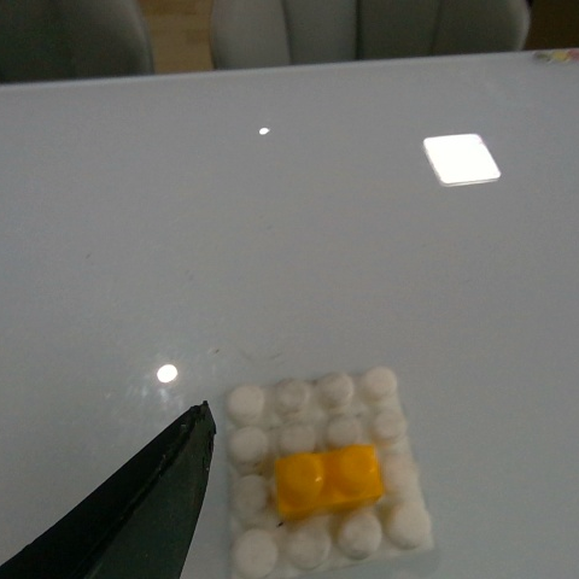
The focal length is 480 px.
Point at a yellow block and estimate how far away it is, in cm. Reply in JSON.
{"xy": [340, 479], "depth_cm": 27.4}
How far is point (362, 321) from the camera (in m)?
0.413
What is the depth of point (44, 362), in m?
0.372
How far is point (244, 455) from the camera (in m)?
0.314
